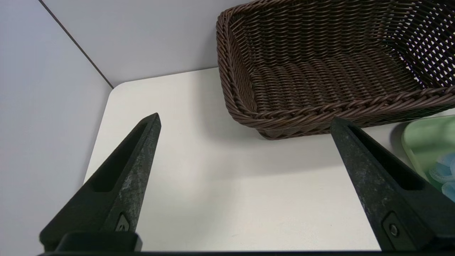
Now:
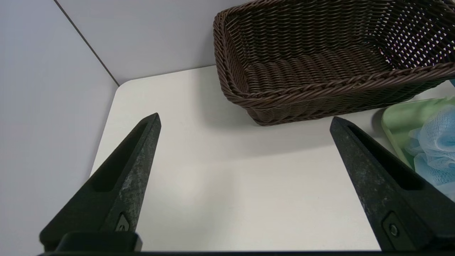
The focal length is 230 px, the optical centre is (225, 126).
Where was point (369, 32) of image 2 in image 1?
[388, 35]
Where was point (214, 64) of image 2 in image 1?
[217, 69]
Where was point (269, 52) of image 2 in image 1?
[277, 55]
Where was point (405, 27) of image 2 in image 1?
[431, 32]
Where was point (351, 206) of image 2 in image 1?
[368, 237]
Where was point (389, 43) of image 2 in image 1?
[411, 48]
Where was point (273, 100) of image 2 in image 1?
[286, 122]
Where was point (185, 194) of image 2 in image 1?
[185, 217]
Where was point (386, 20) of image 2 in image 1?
[409, 21]
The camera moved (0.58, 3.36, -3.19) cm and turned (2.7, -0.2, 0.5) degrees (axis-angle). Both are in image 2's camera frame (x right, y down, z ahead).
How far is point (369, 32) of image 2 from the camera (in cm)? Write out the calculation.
In image 1: (388, 35)
Lens distortion: small
Corrected for the turn = (388, 35) rotated by (-2.7, 0.2, -0.5) degrees = (386, 46)
Shift in x = 386 - 369 = 17 px
Pixels from centre = 386 - 225 = 161 px
Depth = (focal length · move right - pixels from centre · move ahead) / shift = (230 · 0.58 - 161 · (-3.19)) / 17 = (133.4 - (-513.59)) / 17 = 646.99 / 17 = 38.1 cm
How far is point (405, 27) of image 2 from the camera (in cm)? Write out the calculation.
In image 1: (431, 32)
Lens distortion: small
Corrected for the turn = (431, 32) rotated by (-2.7, 0.2, -0.5) degrees = (428, 42)
Shift in x = 428 - 405 = 23 px
Pixels from centre = 428 - 225 = 203 px
Depth = (focal length · move right - pixels from centre · move ahead) / shift = (230 · 0.58 - 203 · (-3.19)) / 23 = (133.4 - (-647.57)) / 23 = 780.97 / 23 = 34.0 cm
